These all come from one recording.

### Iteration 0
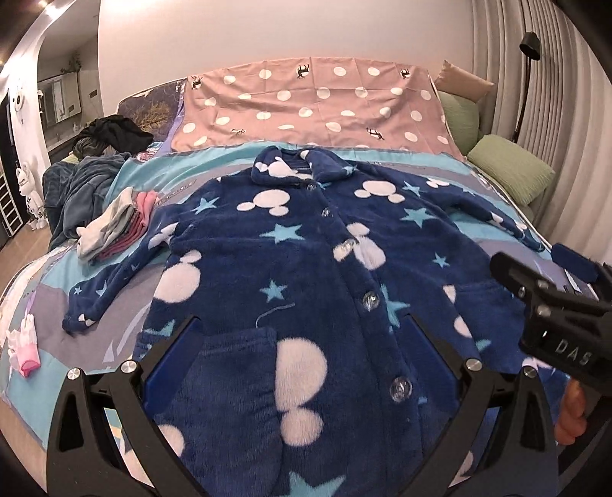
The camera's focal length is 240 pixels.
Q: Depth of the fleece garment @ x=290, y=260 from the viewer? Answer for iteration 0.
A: around 255 millimetres
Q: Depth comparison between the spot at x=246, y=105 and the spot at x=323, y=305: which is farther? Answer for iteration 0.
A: the spot at x=246, y=105

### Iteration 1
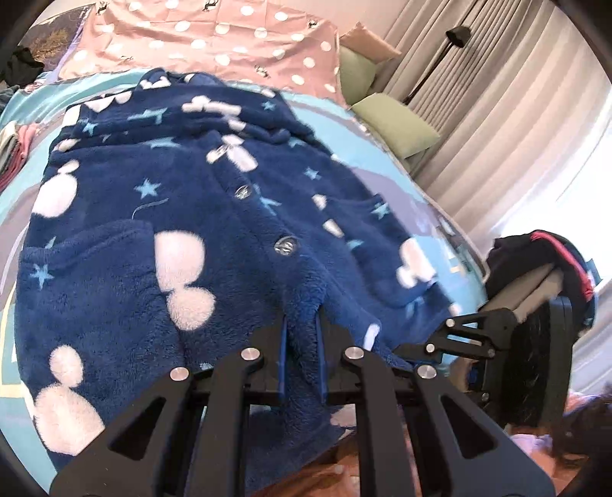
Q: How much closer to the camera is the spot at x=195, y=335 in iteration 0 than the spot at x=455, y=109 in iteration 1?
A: 845 millimetres
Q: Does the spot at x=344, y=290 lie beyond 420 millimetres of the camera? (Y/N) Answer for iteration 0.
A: N

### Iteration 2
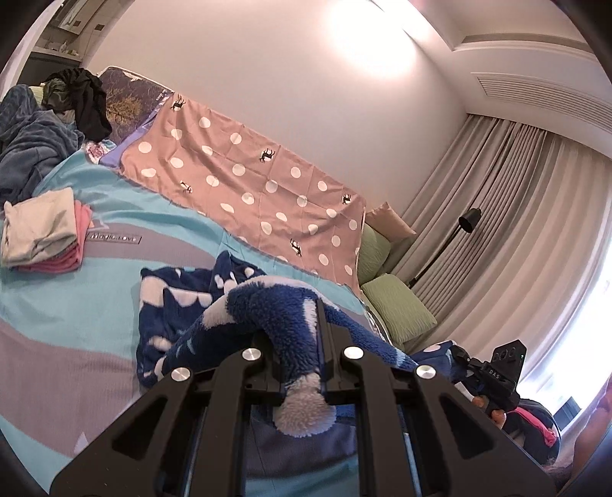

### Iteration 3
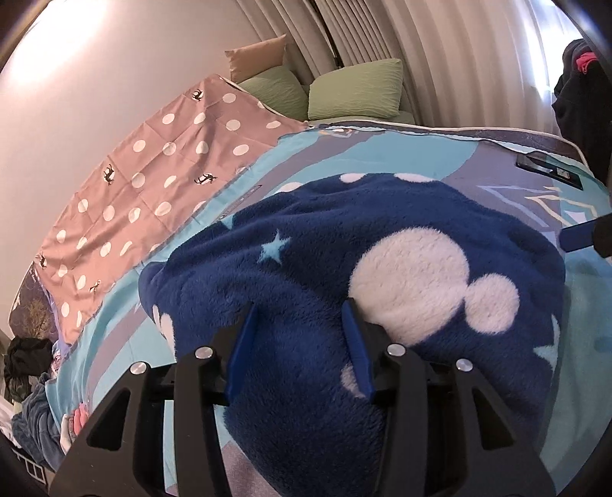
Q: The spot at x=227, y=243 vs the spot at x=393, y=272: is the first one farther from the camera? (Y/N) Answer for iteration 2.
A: N
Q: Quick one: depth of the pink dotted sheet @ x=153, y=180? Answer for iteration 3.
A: around 841 millimetres

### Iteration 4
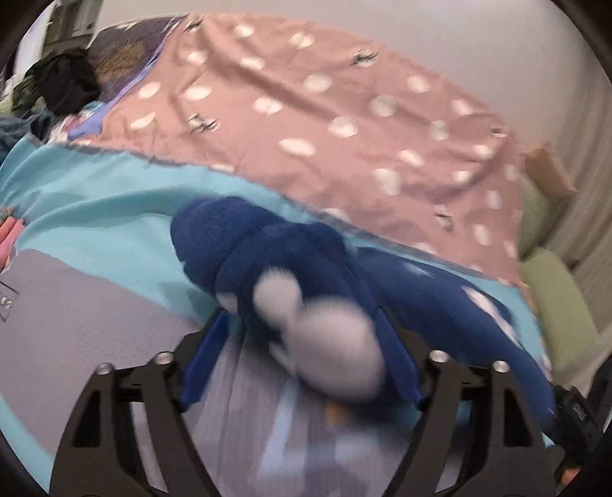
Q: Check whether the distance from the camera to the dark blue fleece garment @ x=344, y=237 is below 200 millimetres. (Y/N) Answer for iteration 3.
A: Y
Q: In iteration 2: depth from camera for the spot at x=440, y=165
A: around 1712 millimetres
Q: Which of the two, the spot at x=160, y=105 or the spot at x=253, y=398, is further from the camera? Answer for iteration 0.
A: the spot at x=160, y=105
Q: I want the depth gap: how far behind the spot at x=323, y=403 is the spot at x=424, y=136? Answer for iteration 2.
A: around 1531 millimetres
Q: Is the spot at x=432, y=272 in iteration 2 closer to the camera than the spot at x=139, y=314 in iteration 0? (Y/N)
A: N
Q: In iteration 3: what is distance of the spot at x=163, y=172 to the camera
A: around 854 millimetres
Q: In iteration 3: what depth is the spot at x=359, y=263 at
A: around 118 millimetres
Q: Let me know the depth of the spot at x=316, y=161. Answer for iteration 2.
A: around 1452 millimetres
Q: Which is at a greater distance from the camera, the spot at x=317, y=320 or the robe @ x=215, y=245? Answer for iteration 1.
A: the robe @ x=215, y=245
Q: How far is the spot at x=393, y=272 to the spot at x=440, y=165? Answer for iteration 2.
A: around 1031 millimetres
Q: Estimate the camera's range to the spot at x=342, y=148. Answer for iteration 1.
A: around 421 millimetres
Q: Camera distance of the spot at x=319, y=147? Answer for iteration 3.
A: around 564 millimetres
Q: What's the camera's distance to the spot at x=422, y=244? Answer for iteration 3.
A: around 107 millimetres
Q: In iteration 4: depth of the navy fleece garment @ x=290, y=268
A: around 134 millimetres
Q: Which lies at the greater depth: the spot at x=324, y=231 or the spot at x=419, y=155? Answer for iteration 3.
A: the spot at x=419, y=155
